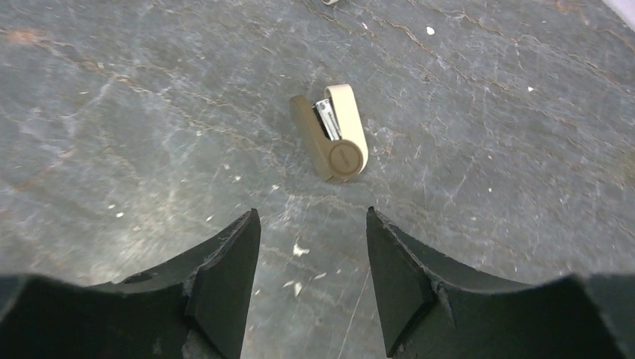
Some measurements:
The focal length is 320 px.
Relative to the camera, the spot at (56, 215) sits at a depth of 200 millimeters.
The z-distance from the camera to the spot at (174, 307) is 61 millimeters.
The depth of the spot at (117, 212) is 206 millimeters.
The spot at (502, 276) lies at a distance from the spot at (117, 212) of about 275 millimeters.
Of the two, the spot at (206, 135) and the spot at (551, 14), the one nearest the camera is the spot at (206, 135).
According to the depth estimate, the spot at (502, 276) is 242 millimeters from the camera.
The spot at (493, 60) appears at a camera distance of 267 millimeters.
